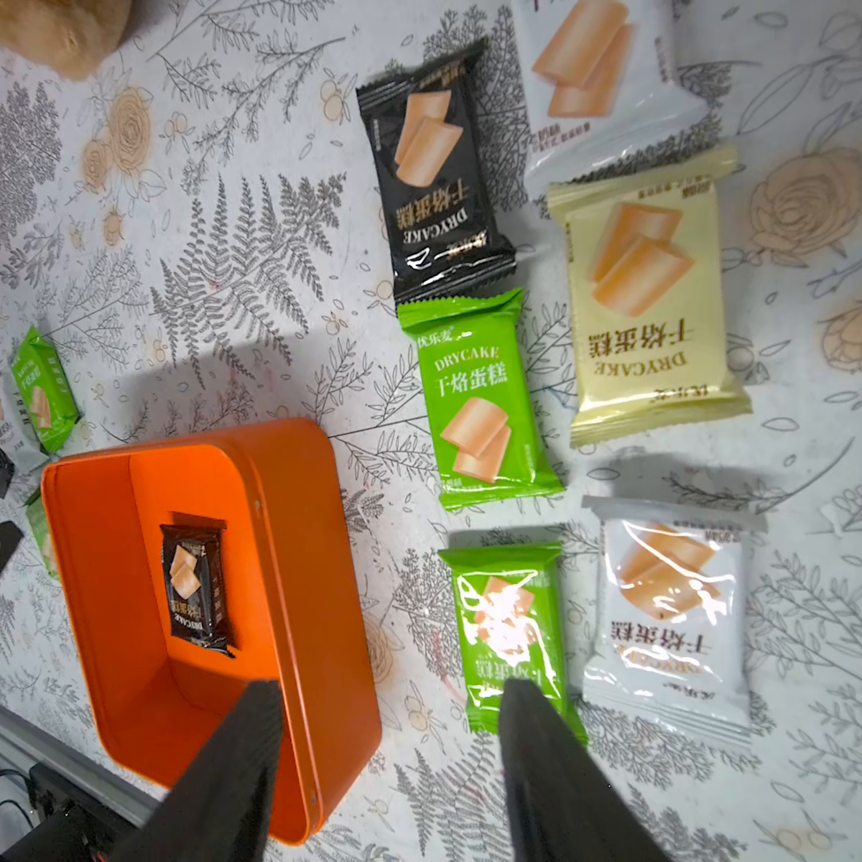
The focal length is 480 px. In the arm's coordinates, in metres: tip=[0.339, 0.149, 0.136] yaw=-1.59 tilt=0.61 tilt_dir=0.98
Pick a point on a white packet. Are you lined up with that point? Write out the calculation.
White packet: at (666, 672)
Spot straight below the gripper: (543, 525)
Offset right in the image: about 0.048 m
Offset up in the image: about -0.038 m
Image right, in the arm's axes = (cos(yaw), sin(yaw)) = (cos(-1.59), sin(-1.59)) = (-0.019, -1.000)
Image up, in the arm's axes = (-sin(yaw), cos(yaw)) = (1.000, -0.019)
Move = offset right * image right + offset up * image up = 0.048 * (-0.019, -1.000) + (-0.038) * (1.000, -0.019) = (-0.039, -0.047) m
Target = tip + move = (0.339, 0.149) + (-0.039, -0.047) = (0.300, 0.102) m
Length of the move = sqrt((-0.039)^2 + (-0.047)^2) = 0.061 m
Lined up (within 0.02 m)? 0.061 >= 0.02, so no
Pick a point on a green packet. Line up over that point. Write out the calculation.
Green packet: at (485, 435)
Spot straight below the gripper: (543, 525)
Offset right in the image: about -0.021 m
Offset up in the image: about 0.036 m
Image right, in the arm's axes = (cos(yaw), sin(yaw)) = (cos(-1.59), sin(-1.59)) = (-0.019, -1.000)
Image up, in the arm's axes = (-sin(yaw), cos(yaw)) = (1.000, -0.019)
Move = offset right * image right + offset up * image up = -0.021 * (-0.019, -1.000) + 0.036 * (1.000, -0.019) = (0.036, 0.020) m
Target = tip + move = (0.339, 0.149) + (0.036, 0.020) = (0.375, 0.169) m
Length of the move = sqrt(0.036^2 + 0.020^2) = 0.041 m
Lined up already (within 0.02 m)? 0.041 >= 0.02, so no
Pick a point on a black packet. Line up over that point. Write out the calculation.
Black packet: at (451, 253)
Spot straight below the gripper: (543, 525)
Offset right in the image: about -0.034 m
Offset up in the image: about 0.100 m
Image right, in the arm's axes = (cos(yaw), sin(yaw)) = (cos(-1.59), sin(-1.59)) = (-0.019, -1.000)
Image up, in the arm's axes = (-sin(yaw), cos(yaw)) = (1.000, -0.019)
Move = offset right * image right + offset up * image up = -0.034 * (-0.019, -1.000) + 0.100 * (1.000, -0.019) = (0.101, 0.032) m
Target = tip + move = (0.339, 0.149) + (0.101, 0.032) = (0.440, 0.181) m
Length of the move = sqrt(0.101^2 + 0.032^2) = 0.106 m
Lined up already (within 0.02 m)? 0.106 >= 0.02, so no
